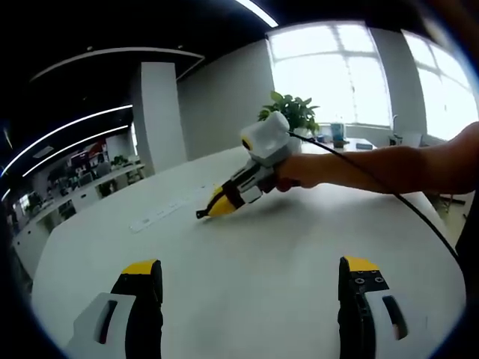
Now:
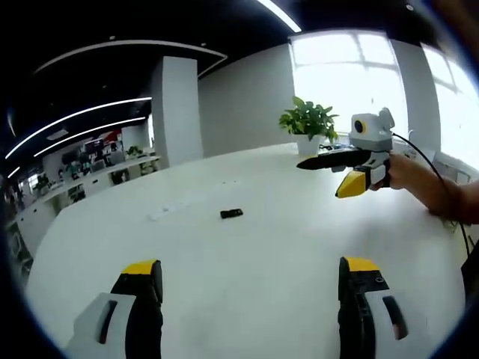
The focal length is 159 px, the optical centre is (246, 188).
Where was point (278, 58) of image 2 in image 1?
[256, 55]
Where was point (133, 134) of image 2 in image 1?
[117, 144]
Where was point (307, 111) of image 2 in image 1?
[286, 105]
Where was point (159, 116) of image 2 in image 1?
[141, 123]
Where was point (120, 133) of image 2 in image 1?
[104, 144]
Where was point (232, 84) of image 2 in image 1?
[211, 84]
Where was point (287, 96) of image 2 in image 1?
[265, 92]
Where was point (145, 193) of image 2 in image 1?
[129, 204]
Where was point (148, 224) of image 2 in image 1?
[131, 236]
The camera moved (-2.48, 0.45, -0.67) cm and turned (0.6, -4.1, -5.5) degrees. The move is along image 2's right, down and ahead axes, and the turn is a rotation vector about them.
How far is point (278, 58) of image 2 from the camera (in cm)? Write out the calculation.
Same point in image 1: (256, 55)
Lens distortion: too large to triangulate
Depth ≈ 192.2 cm
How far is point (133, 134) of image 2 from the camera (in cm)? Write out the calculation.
Same point in image 1: (117, 144)
Lens distortion: too large to triangulate
Depth ≈ 474.0 cm
